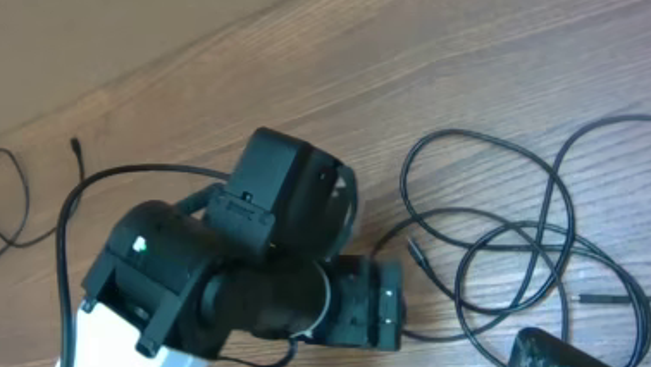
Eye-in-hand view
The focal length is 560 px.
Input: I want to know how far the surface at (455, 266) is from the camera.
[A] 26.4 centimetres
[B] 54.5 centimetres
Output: [B]
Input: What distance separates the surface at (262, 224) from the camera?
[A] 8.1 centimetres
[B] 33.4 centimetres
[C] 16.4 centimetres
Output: [B]
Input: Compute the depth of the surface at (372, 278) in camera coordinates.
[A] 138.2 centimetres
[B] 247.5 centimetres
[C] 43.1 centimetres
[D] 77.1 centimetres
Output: [C]
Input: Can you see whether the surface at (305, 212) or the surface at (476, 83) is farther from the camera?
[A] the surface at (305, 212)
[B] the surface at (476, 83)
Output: [B]
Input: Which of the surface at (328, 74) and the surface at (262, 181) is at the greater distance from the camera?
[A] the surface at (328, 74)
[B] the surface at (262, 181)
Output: [A]
